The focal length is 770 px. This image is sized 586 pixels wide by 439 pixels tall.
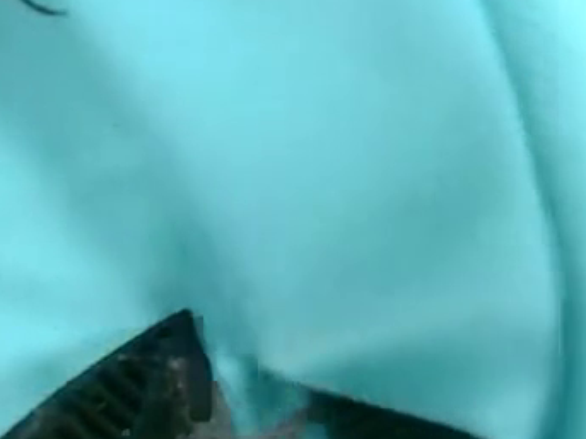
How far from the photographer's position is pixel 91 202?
0.118 metres

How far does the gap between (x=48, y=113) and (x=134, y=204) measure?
18 millimetres

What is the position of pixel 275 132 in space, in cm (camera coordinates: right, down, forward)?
(-0.2, -1.3, 11.2)

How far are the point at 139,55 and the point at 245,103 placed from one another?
0.016 meters

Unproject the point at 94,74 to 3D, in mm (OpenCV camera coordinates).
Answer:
(-28, -21, 110)

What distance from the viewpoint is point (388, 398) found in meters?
0.113

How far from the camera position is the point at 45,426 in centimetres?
9.9

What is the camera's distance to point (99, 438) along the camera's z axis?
0.099 m

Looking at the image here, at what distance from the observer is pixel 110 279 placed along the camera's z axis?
0.399ft

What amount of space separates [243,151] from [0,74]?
0.036 meters

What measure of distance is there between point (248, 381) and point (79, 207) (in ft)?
0.127

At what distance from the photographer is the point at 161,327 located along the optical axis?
0.120 m

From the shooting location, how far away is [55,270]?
0.391 feet

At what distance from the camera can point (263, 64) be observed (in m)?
0.110

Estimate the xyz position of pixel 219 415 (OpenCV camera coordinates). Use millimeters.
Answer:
(-13, 34, 133)

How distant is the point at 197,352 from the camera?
0.121 m

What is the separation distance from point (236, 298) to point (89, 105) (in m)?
0.037
